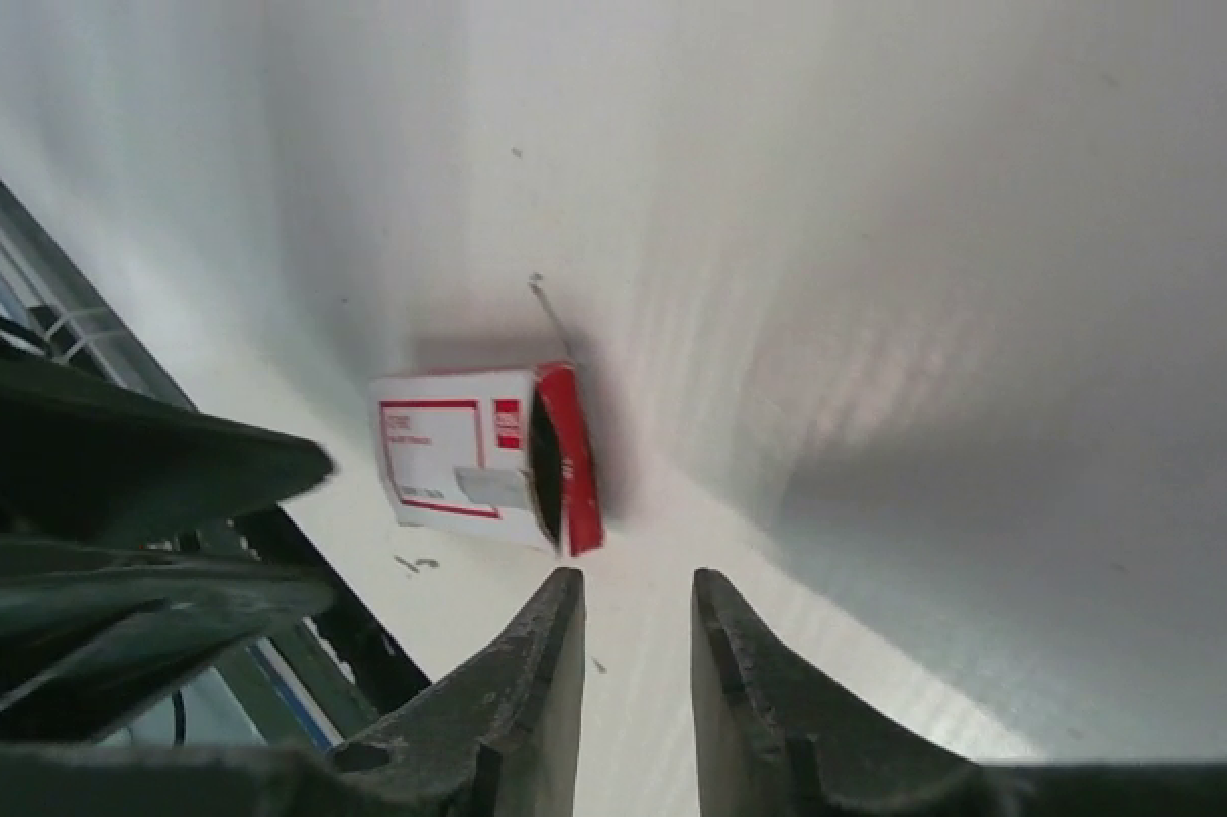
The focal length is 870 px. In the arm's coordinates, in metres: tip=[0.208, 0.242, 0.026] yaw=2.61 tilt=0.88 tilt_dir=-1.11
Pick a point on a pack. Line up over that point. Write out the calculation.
Pack: at (481, 460)
Where the gripper would land: (719, 540)
Offset right in the image ≈ -0.053 m
Offset up in the image ≈ 0.004 m
Image right, in the arm's axes = (cos(yaw), sin(yaw)) = (cos(2.61), sin(2.61)) = (-0.862, 0.507)
Image up, in the arm's axes = (-sin(yaw), cos(yaw)) = (-0.507, -0.862)
Move = offset right · image right + offset up · image up = -0.053 · (-0.862, 0.507) + 0.004 · (-0.507, -0.862) = (0.044, -0.030) m
New position = tip + move = (0.208, 0.242) + (0.044, -0.030) = (0.252, 0.212) m
Length of the move = √(0.044² + (-0.030)²) = 0.053 m
Lined up before moving (within 0.02 m)? 0.053 ≥ 0.02, so no
